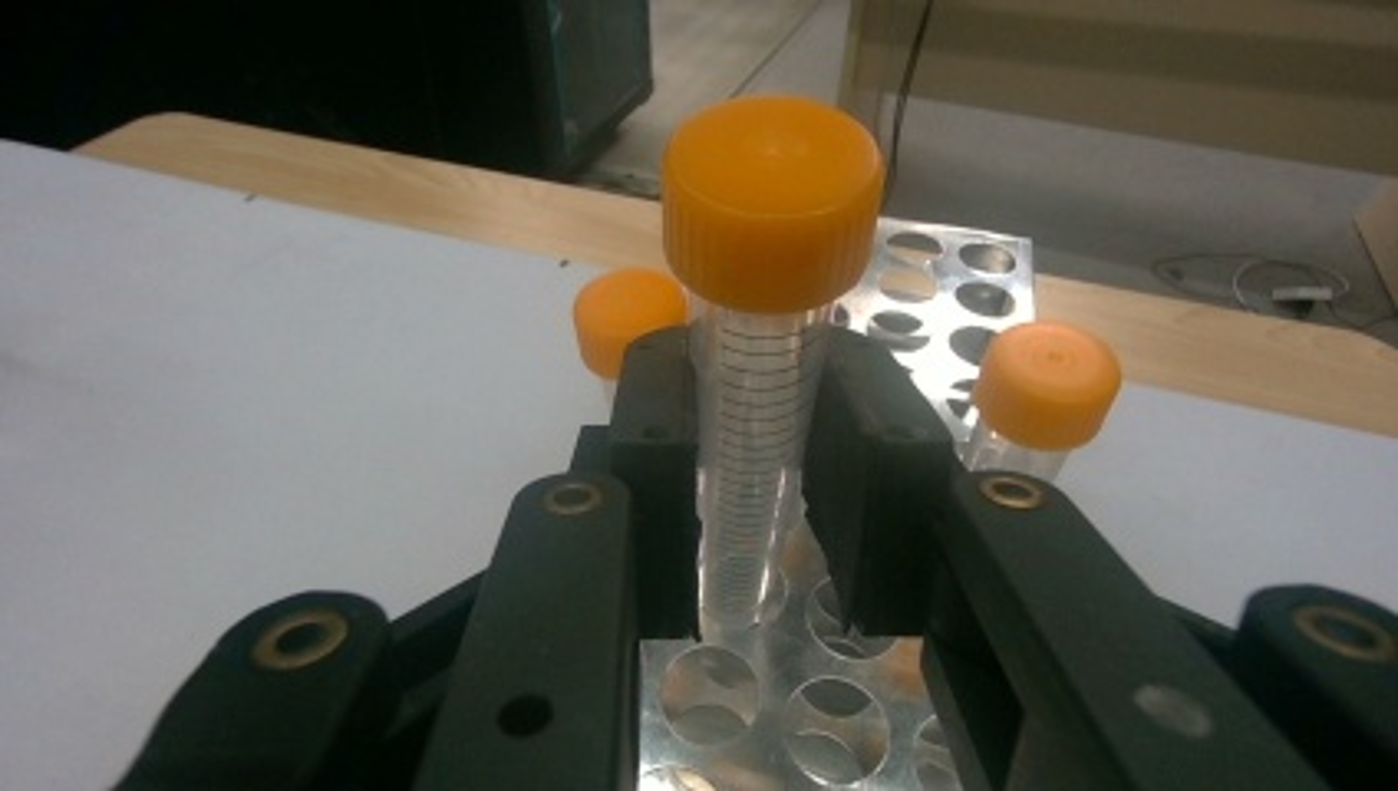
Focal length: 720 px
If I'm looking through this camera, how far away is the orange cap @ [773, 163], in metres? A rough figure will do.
about 0.06 m
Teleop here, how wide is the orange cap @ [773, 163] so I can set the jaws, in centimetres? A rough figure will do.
about 2 cm
